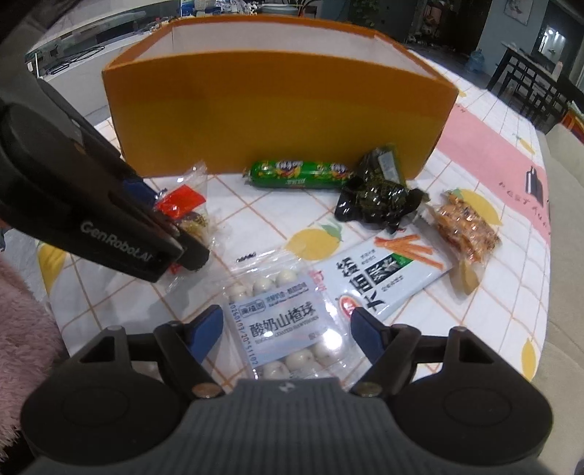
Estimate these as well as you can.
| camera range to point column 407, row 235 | 8.2 inches |
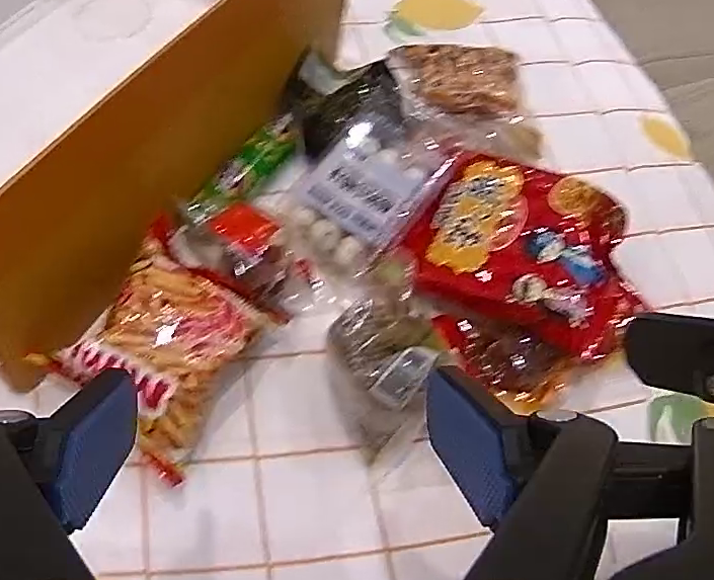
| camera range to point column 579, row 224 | 13.8 inches |
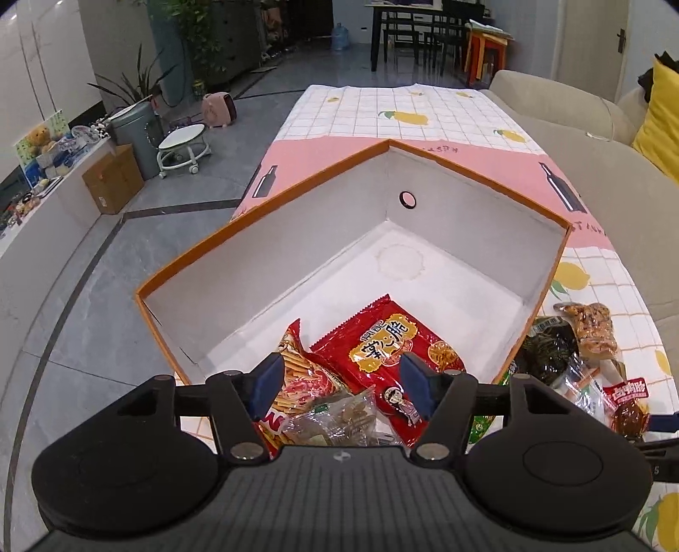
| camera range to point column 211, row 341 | 11.1 inches |
